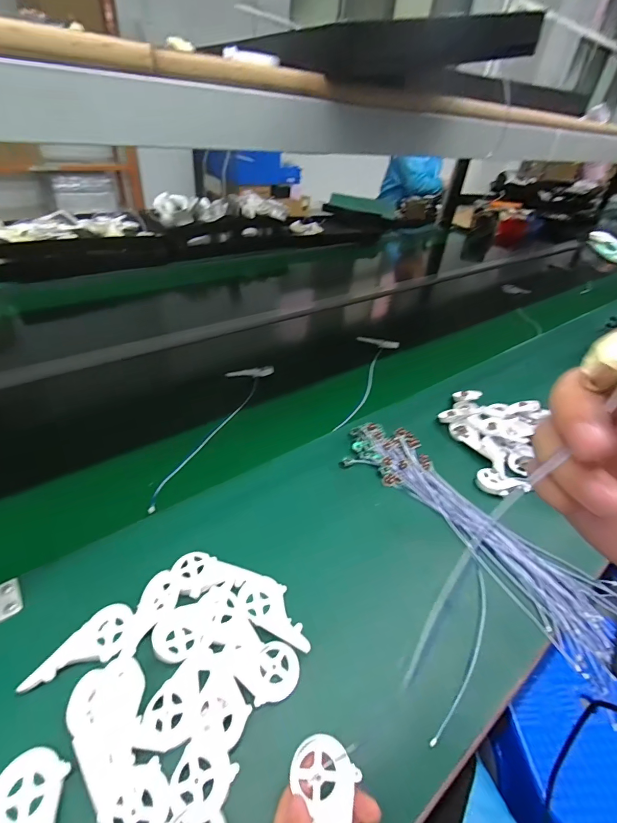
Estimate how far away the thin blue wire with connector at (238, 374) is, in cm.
65.1
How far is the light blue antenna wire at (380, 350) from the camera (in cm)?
78.8
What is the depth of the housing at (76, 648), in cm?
37.4
